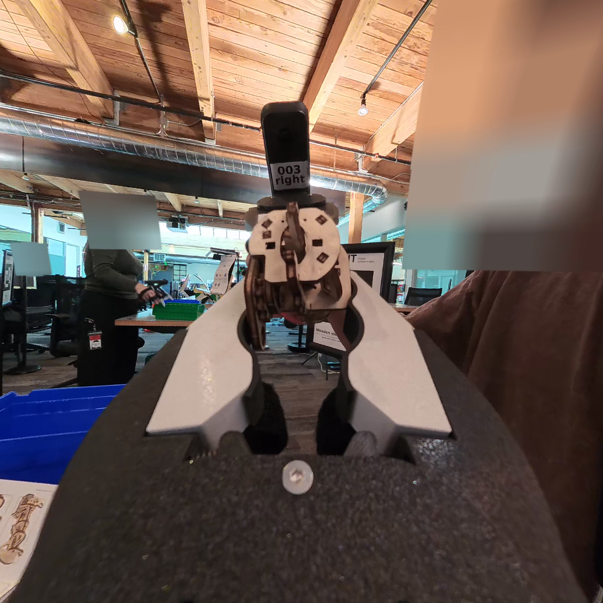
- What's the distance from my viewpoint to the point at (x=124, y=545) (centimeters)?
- Somewhere near 4.1 cm.
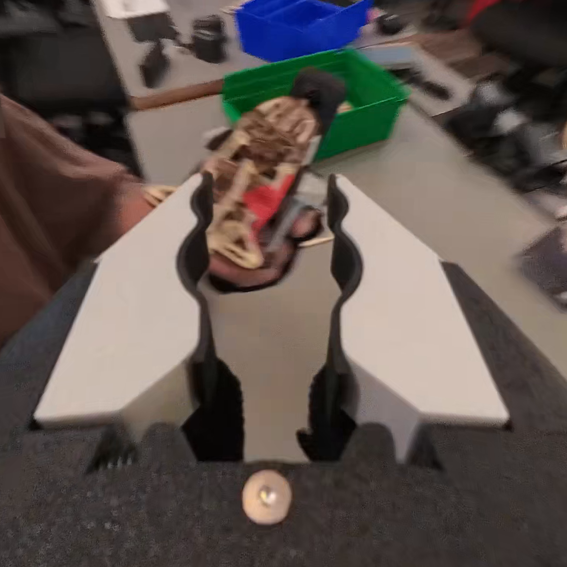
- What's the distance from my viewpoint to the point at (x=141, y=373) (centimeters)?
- Somewhere near 7.1 cm.
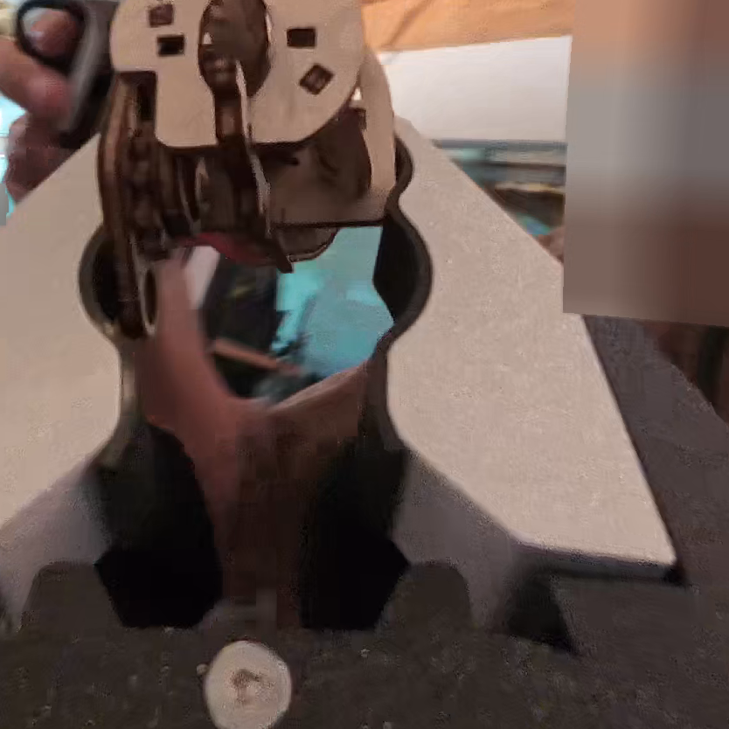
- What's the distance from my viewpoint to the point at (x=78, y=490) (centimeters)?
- Somewhere near 6.9 cm.
